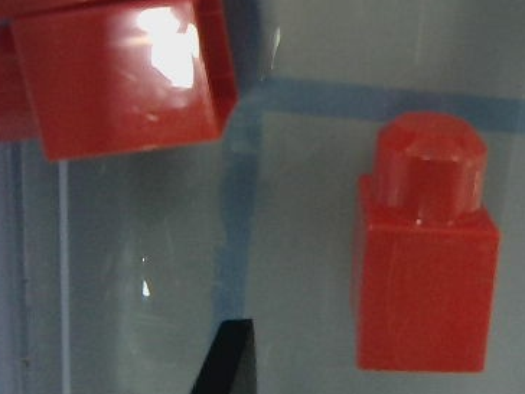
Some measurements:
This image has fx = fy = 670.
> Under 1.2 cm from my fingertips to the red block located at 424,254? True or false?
false
